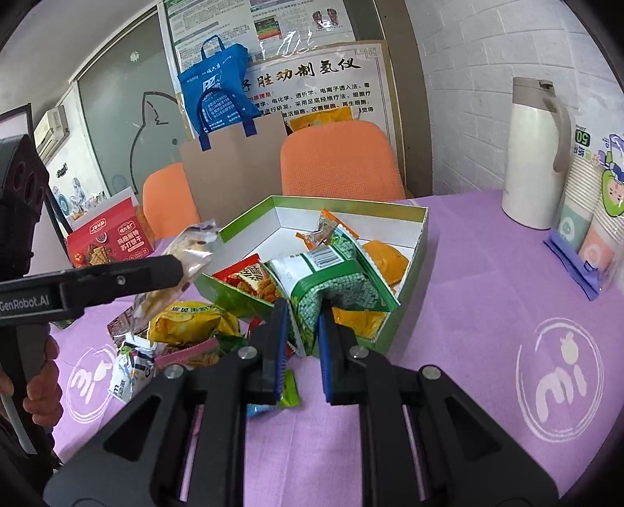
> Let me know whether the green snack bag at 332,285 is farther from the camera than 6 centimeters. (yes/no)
yes
